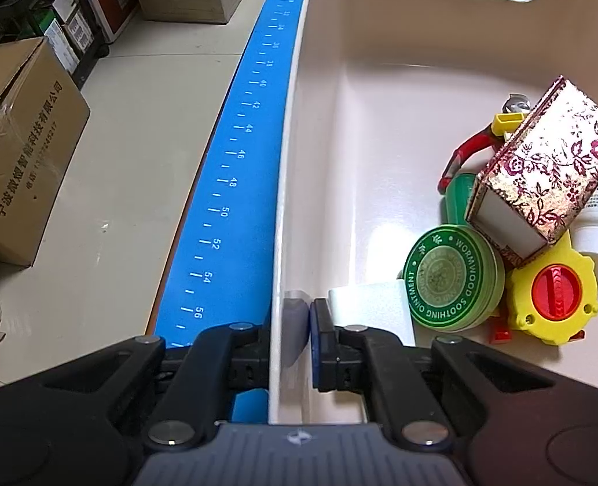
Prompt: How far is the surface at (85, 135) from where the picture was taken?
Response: 83.0 centimetres.

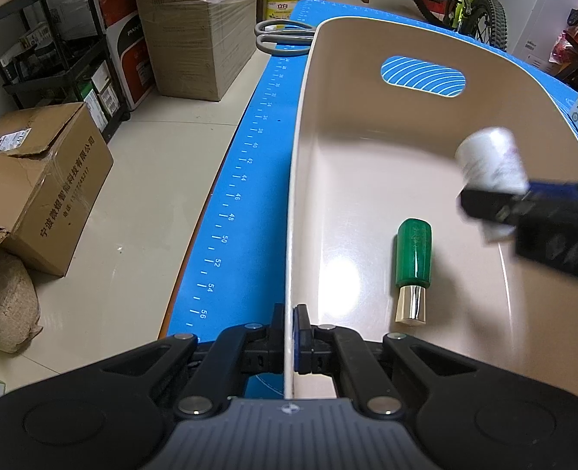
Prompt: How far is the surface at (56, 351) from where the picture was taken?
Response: 57.1 centimetres.

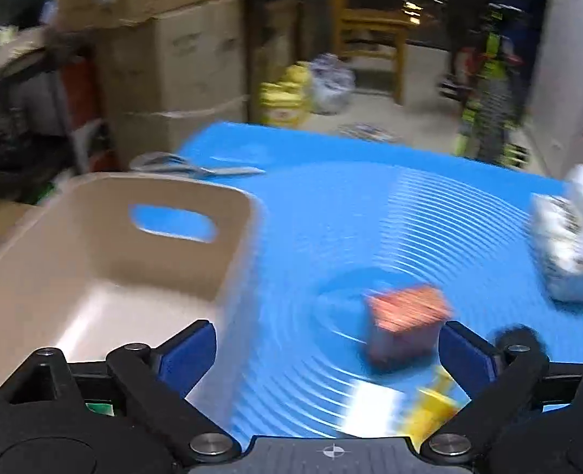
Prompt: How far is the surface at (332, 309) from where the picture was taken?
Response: 36.8 centimetres.

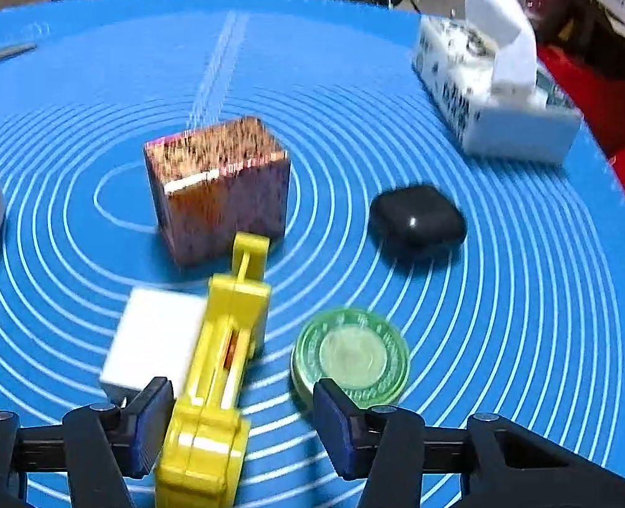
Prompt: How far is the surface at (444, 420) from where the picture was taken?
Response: 18.9 centimetres.

